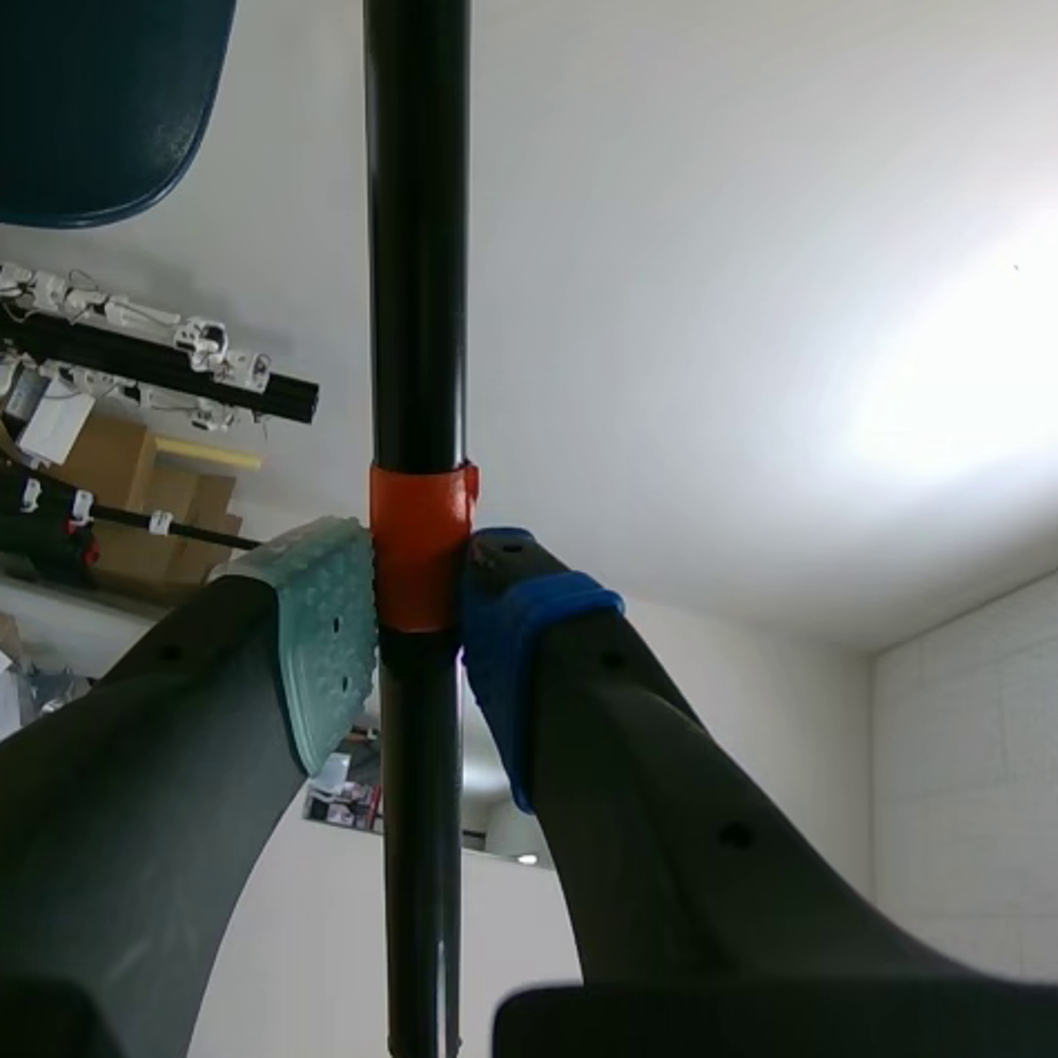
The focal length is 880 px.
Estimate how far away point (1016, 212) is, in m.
1.247
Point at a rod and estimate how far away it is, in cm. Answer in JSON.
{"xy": [417, 268], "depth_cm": 9.5}
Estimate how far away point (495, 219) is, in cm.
142.7
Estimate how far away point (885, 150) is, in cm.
120.1
